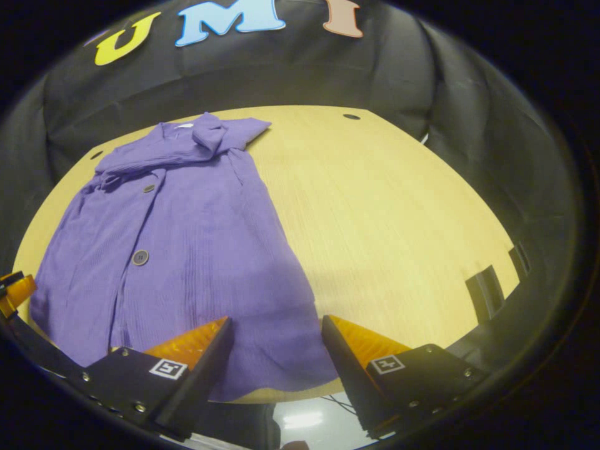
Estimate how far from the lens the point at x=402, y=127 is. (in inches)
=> It's roughly 26 inches from the lens.
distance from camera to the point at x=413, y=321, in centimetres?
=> That's 15 centimetres.
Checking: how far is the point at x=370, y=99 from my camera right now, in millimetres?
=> About 591 millimetres from the camera.
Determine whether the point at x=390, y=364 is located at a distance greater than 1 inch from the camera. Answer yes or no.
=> yes
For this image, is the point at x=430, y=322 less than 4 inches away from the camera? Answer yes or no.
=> no
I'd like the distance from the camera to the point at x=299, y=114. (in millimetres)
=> I'd estimate 512 millimetres.
